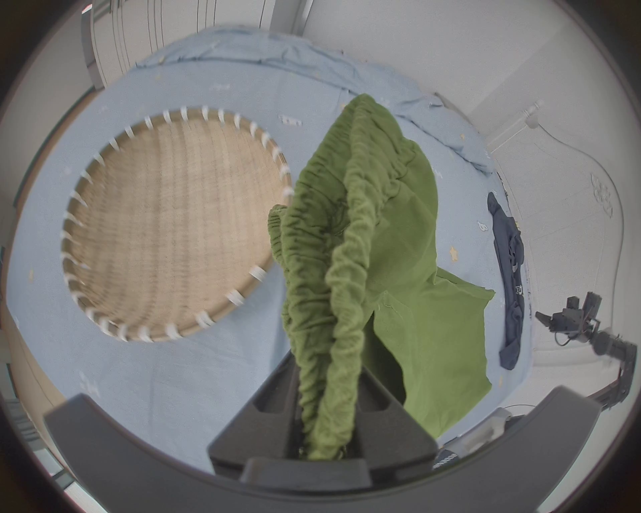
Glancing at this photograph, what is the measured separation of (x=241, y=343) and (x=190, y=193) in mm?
211

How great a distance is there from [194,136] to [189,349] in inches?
11.38

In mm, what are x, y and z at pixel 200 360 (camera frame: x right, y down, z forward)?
(-139, 121, 157)

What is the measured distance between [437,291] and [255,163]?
13.38 inches

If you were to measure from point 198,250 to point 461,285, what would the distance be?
1.459 ft

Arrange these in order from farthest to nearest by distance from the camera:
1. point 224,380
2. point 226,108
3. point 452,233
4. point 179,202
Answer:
point 452,233
point 226,108
point 179,202
point 224,380

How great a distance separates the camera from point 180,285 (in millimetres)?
166

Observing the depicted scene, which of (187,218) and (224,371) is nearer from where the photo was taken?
(224,371)

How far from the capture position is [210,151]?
20.7 centimetres

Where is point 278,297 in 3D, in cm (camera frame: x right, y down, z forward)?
(-5.0, 4.8, 20.0)

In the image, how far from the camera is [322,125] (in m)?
0.310

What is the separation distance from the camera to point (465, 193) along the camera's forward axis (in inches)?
17.23

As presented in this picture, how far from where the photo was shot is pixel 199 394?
0.143 m

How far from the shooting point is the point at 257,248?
0.197 meters

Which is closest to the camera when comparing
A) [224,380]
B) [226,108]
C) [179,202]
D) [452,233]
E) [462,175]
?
[224,380]

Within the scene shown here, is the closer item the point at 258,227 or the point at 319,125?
the point at 258,227

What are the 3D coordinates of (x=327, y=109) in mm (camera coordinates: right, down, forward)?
(16, -346, 334)

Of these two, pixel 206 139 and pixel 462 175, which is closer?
pixel 206 139

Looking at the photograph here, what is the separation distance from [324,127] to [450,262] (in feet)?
1.280

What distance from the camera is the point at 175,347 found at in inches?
5.96

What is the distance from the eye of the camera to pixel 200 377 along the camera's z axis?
150mm

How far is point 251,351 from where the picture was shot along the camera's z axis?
17.6 centimetres
